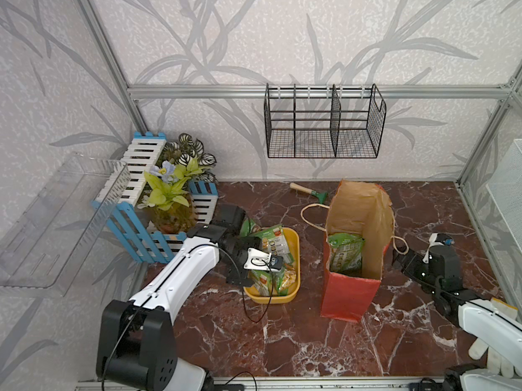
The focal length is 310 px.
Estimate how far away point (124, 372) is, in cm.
44.0
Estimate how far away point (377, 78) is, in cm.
95.9
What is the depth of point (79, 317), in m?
0.787
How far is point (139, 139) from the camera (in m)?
0.965
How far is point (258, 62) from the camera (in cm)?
91.7
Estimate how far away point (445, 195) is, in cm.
119.1
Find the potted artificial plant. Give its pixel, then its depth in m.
(170, 197), 0.851 m
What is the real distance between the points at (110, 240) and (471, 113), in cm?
122.5
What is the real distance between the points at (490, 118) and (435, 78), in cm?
26.6
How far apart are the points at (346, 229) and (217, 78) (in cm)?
63.7
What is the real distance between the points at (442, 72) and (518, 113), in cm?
25.6
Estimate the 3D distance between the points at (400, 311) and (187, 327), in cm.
61.1
